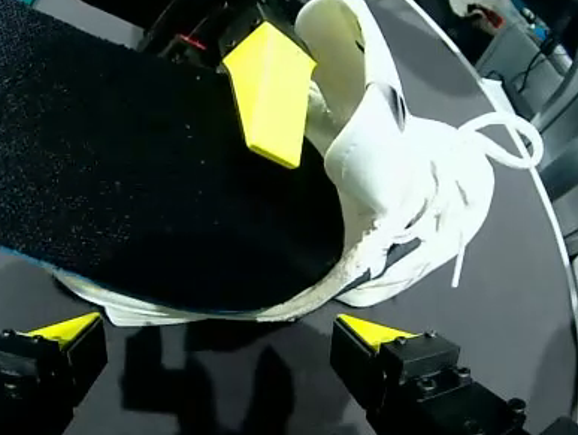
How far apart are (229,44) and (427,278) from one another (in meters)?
0.210

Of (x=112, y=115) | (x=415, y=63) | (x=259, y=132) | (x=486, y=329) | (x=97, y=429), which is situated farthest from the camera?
(x=415, y=63)

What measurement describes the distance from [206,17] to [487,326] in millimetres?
294

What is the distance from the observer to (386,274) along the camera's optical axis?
0.171 metres

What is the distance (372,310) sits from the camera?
0.205 metres

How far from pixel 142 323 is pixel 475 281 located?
0.256 metres

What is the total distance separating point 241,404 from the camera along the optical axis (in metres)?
0.164

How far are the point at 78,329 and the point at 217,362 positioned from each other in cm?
10.8

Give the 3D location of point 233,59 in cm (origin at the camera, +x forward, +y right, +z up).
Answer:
(8.8, -1.6, 4.9)

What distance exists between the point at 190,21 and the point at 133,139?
0.094m

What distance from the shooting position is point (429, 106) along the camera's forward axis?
308 millimetres

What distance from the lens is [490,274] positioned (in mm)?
241

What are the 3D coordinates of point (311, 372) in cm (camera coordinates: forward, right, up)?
(18.1, 1.7, -9.6)

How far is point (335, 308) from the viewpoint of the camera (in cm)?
20.0

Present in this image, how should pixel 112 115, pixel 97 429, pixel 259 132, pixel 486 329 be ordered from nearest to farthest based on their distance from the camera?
pixel 112 115 < pixel 259 132 < pixel 97 429 < pixel 486 329

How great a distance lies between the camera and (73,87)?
0.054 metres

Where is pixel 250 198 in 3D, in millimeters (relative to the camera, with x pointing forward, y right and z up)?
(87, -11, 5)

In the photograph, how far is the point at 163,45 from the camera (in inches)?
5.08

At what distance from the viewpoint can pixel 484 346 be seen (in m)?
0.213

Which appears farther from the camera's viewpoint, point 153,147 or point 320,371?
point 320,371

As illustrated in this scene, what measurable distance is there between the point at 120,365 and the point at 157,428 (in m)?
0.045

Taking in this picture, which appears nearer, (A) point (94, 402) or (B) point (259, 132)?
(B) point (259, 132)

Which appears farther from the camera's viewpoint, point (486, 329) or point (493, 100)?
point (493, 100)
